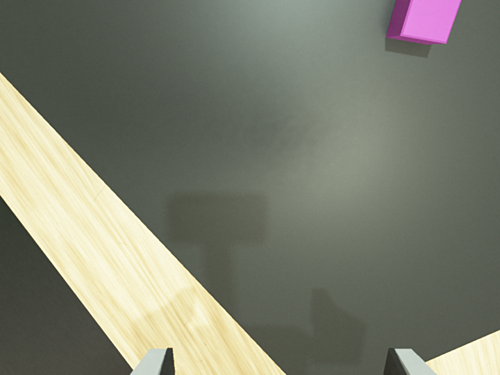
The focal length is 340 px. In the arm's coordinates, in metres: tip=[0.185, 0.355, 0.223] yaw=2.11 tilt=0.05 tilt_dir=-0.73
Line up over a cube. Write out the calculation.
Cube: at (423, 21)
Going straight down, the gripper lands at: (272, 196)
Error right in the image ≈ 0.083 m
Error up in the image ≈ 0.124 m
Image right, in the arm's axes = (cos(yaw), sin(yaw)) = (cos(2.11), sin(2.11)) = (-0.513, 0.858)
Image up, in the arm's axes = (-sin(yaw), cos(yaw)) = (-0.858, -0.513)
Move = error right * image right + error up * image up = 0.083 * (-0.513, 0.858) + 0.124 * (-0.858, -0.513) = (-0.149, 0.008) m
Goal = tip + move = (0.185, 0.355) + (-0.149, 0.008) = (0.036, 0.363) m
Length of the move = sqrt((-0.149)^2 + 0.008^2) = 0.149 m
Lined up already (within 0.02 m)? 0.149 >= 0.02, so no
